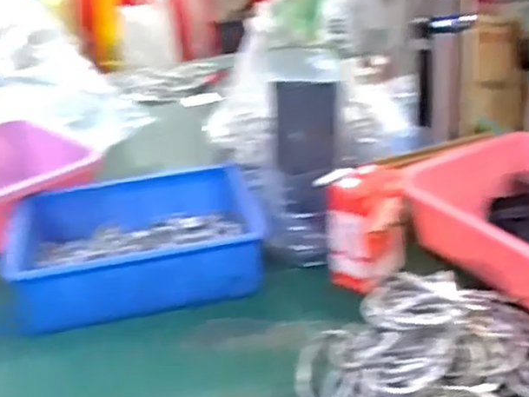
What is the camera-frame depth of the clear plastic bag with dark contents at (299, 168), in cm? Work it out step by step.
Opposite edges: (306, 47), (303, 266)
True span across the line of sight ≈ 23.0 cm
Span in pixels = √((306 - 303)² + (266 - 47)²) = 219 px
Focal length ≈ 690 px
Distance from the camera = focal length · true span / span in pixels = 690 · 23.0 / 219 = 72.5 cm
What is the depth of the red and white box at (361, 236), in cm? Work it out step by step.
Opposite edges: (362, 165), (365, 293)
True span across the line of sight ≈ 12.5 cm
Span in pixels = √((365 - 362)² + (293 - 165)²) = 128 px
Distance from the camera = focal length · true span / span in pixels = 690 · 12.5 / 128 = 67.4 cm
